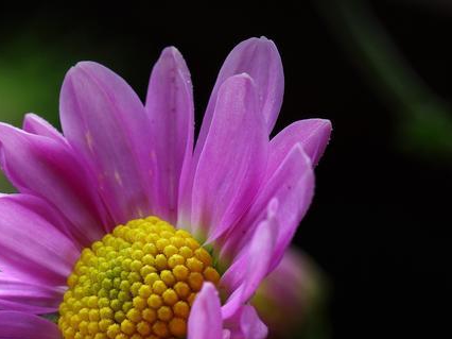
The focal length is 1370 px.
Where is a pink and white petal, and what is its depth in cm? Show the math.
Position in the image: (266, 95)
Edge pixels: (179, 220), (273, 44)
Size in pixels = √((273 − 179)² + (220 − 44)²) = 200 px
Real size ≈ 1.9 cm
Depth = focal length × real size / size in pixels = 1370 × 1.9 / 200 = 13.0 cm
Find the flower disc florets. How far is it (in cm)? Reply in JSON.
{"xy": [135, 300], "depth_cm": 13.6}
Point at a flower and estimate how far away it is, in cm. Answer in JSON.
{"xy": [290, 295], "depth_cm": 20.1}
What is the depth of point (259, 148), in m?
0.125
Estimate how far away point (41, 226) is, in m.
0.143
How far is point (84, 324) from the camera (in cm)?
13.8
